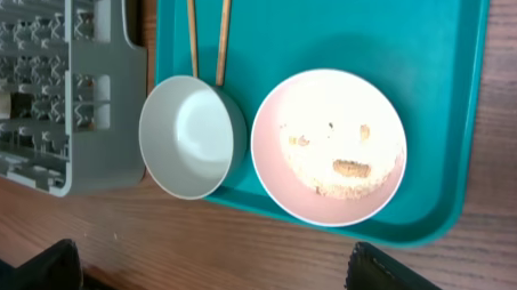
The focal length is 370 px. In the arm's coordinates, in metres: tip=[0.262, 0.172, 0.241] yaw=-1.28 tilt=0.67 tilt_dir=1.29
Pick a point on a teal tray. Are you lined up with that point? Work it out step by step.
Teal tray: at (387, 23)
Spot straight below the gripper: (382, 149)
Error right in the image: about -0.002 m
Error up in the image: about 0.100 m
Image right, in the arm's axes = (cos(yaw), sin(yaw)) = (cos(-1.28), sin(-1.28)) = (0.287, -0.958)
Image up, in the arm's axes = (-sin(yaw), cos(yaw)) = (0.958, 0.287)
Move = error right * image right + error up * image up = -0.002 * (0.287, -0.958) + 0.100 * (0.958, 0.287) = (0.095, 0.031) m
Target = tip + move = (0.262, 0.172) + (0.095, 0.031) = (0.357, 0.203) m
Length of the move = sqrt(0.095^2 + 0.031^2) = 0.100 m
Lined up (within 0.02 m)? 0.100 >= 0.02, so no
